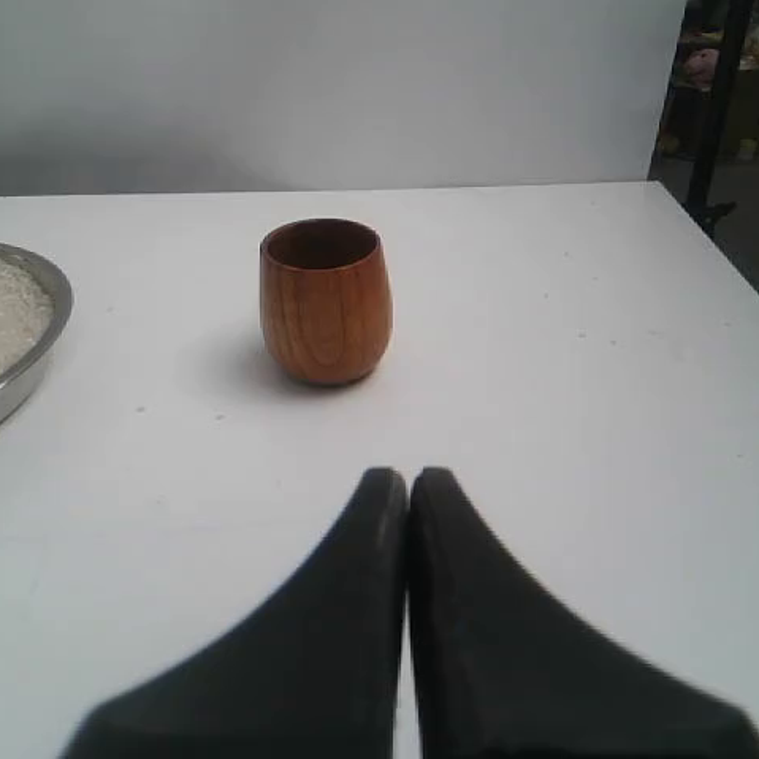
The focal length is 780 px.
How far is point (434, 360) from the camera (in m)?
0.47
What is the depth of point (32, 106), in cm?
69.9
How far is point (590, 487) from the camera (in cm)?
38.2
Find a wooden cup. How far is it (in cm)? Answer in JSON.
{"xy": [325, 292], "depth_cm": 39.5}
